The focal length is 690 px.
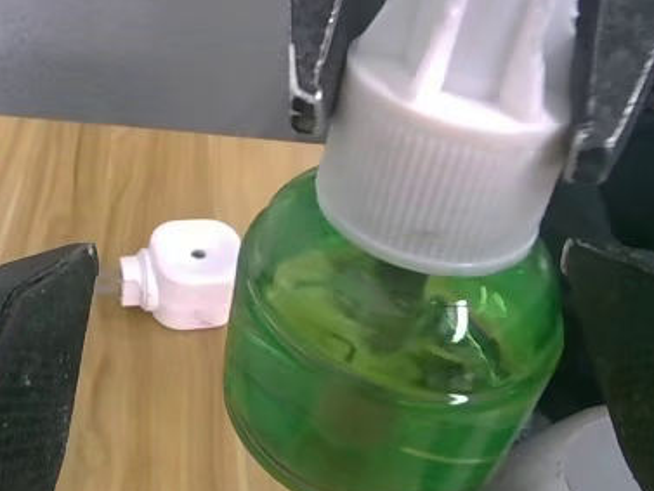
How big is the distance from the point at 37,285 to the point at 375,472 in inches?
2.19

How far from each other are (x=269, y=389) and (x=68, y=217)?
39.5 cm

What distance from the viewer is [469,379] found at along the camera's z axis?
0.305 ft

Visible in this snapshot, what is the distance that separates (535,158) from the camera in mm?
78

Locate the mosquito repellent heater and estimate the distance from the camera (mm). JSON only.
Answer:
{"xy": [188, 276], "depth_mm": 392}

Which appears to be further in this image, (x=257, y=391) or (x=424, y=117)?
(x=257, y=391)

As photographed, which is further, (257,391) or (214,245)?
(214,245)

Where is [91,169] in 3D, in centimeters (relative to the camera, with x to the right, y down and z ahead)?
(-17.8, -5.8, 49.8)

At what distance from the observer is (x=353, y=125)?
0.261ft

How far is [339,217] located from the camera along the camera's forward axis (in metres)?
0.088

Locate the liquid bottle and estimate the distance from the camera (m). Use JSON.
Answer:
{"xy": [391, 361], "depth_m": 0.090}

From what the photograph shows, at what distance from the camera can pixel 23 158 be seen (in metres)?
0.490

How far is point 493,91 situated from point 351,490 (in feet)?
0.209

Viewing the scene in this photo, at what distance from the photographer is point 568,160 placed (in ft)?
0.258

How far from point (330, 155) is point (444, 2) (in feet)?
0.077

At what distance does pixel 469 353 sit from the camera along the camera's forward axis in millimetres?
92

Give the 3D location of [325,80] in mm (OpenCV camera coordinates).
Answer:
(0, -20, 81)

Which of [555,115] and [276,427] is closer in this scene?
[555,115]

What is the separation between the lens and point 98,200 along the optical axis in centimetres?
47.5
